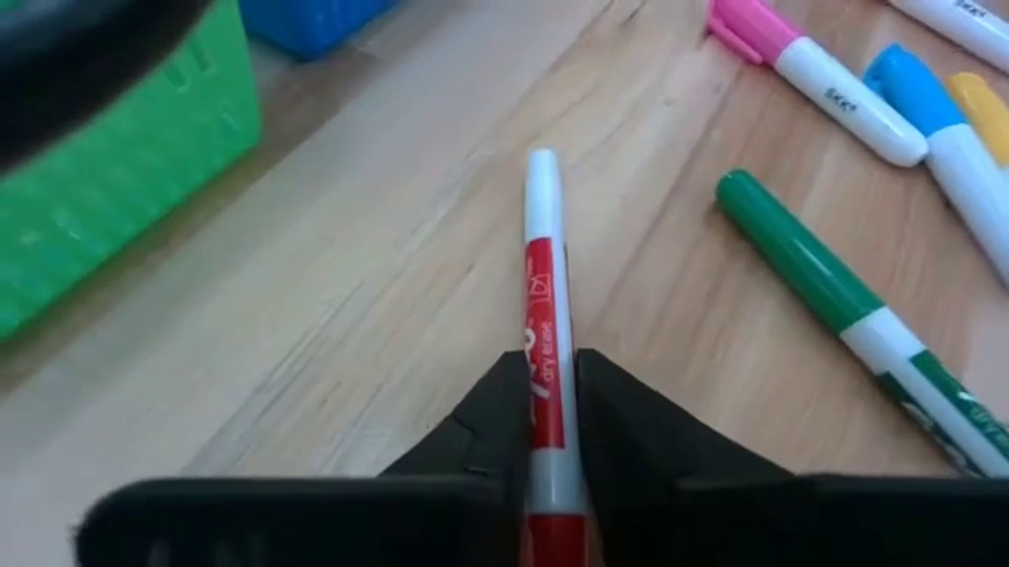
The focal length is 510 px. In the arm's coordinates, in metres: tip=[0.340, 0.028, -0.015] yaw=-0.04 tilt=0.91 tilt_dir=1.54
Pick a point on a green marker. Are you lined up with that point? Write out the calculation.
Green marker: at (853, 315)
Spot straight below the gripper: (555, 377)
Offset right in the image ≈ 0.065 m
Offset up in the image ≈ 0.011 m
Image right, in the arm's axes = (cos(yaw), sin(yaw)) = (cos(-0.04), sin(-0.04)) = (0.999, -0.040)
Image up, in the arm's axes = (-sin(yaw), cos(yaw)) = (0.040, 0.999)
Move = offset right · image right + offset up · image up = 0.065 · (0.999, -0.040) + 0.011 · (0.040, 0.999) = (0.065, 0.008) m
Target = tip + move = (0.340, 0.028) + (0.065, 0.008) = (0.405, 0.036) m
Length of the move = √(0.065² + 0.008²) = 0.065 m
Lined up (within 0.02 m)? 0.065 ≥ 0.02, so no
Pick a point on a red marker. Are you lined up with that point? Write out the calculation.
Red marker: at (543, 270)
Spot straight below the gripper: (555, 377)
Offset right in the image ≈ -0.002 m
Offset up in the image ≈ 0.024 m
Image right, in the arm's axes = (cos(yaw), sin(yaw)) = (cos(-0.04), sin(-0.04)) = (0.999, -0.040)
Image up, in the arm's axes = (-sin(yaw), cos(yaw)) = (0.040, 0.999)
Move = offset right · image right + offset up · image up = -0.002 · (0.999, -0.040) + 0.024 · (0.040, 0.999) = (-0.001, 0.024) m
Target = tip + move = (0.340, 0.028) + (-0.001, 0.024) = (0.339, 0.052) m
Length of the move = √((-0.001)² + 0.024²) = 0.024 m
Lined up (within 0.02 m)? 0.024 ≥ 0.02, so no
